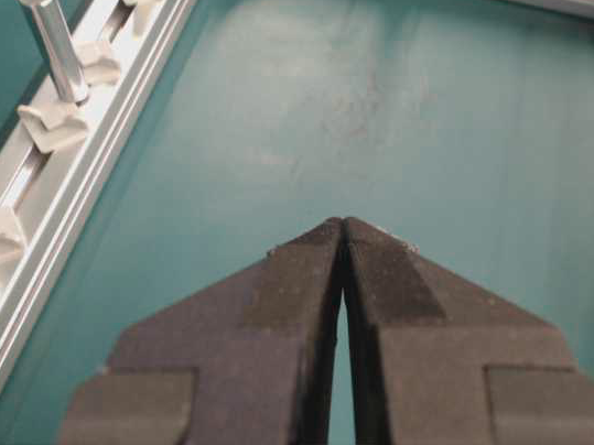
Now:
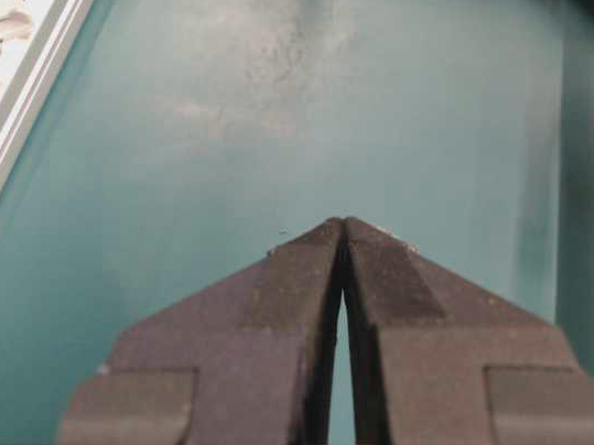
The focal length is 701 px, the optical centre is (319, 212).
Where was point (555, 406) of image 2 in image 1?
on the gripper
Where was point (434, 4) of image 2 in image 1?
[509, 63]
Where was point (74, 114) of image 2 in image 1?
[153, 157]
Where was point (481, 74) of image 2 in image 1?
[555, 135]
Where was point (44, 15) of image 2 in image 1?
[132, 62]
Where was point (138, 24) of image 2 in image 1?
[217, 71]
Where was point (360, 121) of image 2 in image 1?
[434, 178]
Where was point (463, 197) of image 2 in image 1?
[537, 261]
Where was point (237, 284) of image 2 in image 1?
on the gripper
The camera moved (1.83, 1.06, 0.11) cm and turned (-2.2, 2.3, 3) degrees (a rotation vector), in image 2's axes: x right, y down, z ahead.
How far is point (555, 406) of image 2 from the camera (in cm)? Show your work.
Same point in image 1: it moves with the camera, so can't triangulate
Estimated depth ≈ 6.9 cm
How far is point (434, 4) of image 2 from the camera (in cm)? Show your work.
Same point in image 1: (509, 63)
Lens distortion: small
Corrected for the turn = (509, 63) rotated by (2.2, -2.3, -3) degrees = (472, 27)
Shift in x = 472 − 434 = 38 px
Pixels from centre = 472 − 319 = 153 px
Depth = (focal length × move right − pixels from centre × move ahead) ÷ shift = (701 × 1.83 − 153 × 0.11) ÷ 38 = (1282.83 − 16.83) ÷ 38 = 1266 ÷ 38 = 33.3 cm
